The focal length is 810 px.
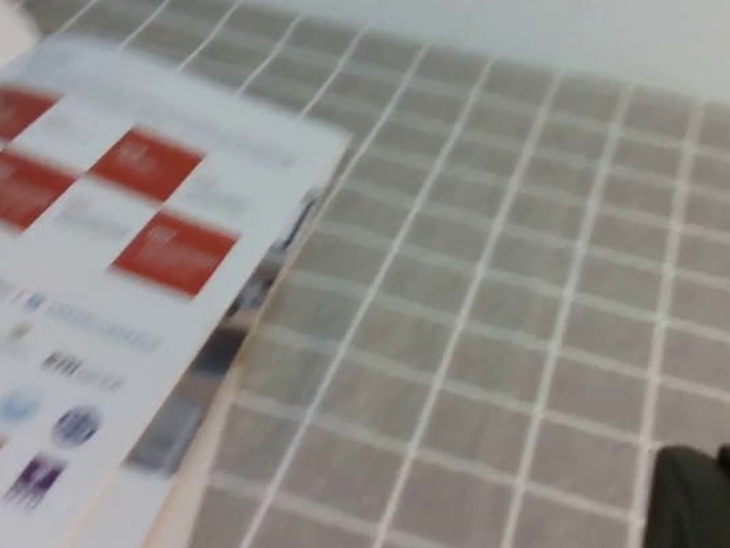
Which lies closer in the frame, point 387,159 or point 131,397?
point 131,397

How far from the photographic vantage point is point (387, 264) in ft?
1.397

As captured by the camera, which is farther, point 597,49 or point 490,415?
point 597,49

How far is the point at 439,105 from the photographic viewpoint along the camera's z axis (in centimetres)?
53.1

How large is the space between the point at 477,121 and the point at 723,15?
167 mm

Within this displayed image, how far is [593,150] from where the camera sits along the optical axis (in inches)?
20.12

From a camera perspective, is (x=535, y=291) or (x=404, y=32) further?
(x=404, y=32)

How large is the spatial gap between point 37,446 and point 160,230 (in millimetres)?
131

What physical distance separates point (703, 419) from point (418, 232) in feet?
0.561

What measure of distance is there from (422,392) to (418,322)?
0.139 feet

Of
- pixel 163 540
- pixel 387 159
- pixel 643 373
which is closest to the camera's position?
pixel 163 540

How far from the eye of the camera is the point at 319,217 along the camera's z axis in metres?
0.447

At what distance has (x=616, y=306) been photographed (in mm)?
418

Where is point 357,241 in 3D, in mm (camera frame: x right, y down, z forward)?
(-4, -17, 436)

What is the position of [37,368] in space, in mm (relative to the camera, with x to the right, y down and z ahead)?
(-139, 40, 354)

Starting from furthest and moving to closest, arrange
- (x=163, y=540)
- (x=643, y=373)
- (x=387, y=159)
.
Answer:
(x=387, y=159), (x=643, y=373), (x=163, y=540)

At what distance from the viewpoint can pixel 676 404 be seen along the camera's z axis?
1.235 feet

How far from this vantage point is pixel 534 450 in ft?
1.158

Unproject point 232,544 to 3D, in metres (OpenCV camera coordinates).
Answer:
(-0.050, 0.103, 0.312)

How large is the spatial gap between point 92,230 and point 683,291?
1.002ft

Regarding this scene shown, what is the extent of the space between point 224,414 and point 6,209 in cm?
16.1

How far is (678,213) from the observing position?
474 mm

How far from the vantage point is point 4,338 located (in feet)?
1.187
